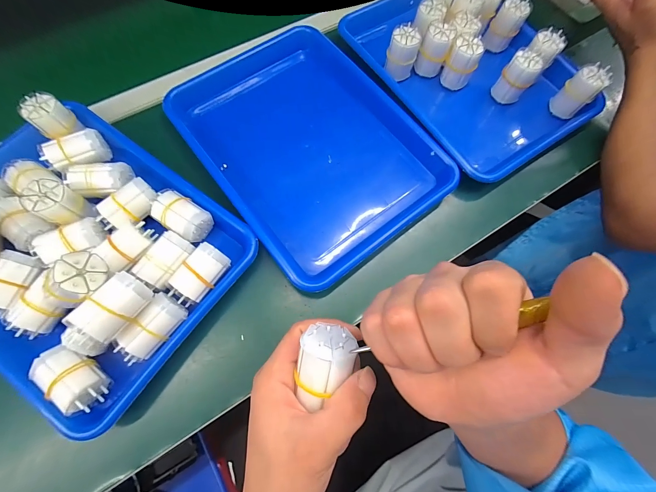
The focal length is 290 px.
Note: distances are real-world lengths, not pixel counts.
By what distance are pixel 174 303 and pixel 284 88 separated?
1.071 feet

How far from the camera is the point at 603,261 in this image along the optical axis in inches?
4.18

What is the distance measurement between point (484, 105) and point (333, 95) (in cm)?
23.9

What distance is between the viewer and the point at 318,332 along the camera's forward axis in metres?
0.20

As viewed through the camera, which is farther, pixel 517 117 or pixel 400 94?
pixel 517 117

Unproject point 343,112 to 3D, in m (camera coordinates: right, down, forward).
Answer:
(0.022, -0.188, 0.406)

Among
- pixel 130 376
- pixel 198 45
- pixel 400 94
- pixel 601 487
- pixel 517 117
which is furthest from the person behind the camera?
pixel 198 45

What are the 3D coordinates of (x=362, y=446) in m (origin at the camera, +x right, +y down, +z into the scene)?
(0.047, 0.278, 0.400)

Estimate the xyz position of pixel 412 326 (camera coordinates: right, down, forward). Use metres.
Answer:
(0.040, 0.038, 0.136)

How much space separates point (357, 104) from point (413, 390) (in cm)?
36.6

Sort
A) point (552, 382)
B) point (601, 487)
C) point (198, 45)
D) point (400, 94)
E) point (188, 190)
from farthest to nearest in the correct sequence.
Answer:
point (198, 45) > point (400, 94) > point (188, 190) > point (601, 487) > point (552, 382)

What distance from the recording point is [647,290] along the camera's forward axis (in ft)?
1.36

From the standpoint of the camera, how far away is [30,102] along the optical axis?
0.32m

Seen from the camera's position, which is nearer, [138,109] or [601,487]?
[601,487]

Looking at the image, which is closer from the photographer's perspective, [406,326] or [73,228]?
[406,326]

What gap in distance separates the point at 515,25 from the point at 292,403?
56.1 cm

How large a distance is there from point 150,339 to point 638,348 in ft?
2.25

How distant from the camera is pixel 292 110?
412 millimetres

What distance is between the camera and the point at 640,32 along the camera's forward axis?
0.36 meters

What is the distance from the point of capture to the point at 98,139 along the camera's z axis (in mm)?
346

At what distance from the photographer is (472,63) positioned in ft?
1.26

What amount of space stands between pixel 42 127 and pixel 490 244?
2.576ft

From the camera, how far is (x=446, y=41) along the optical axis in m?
0.38
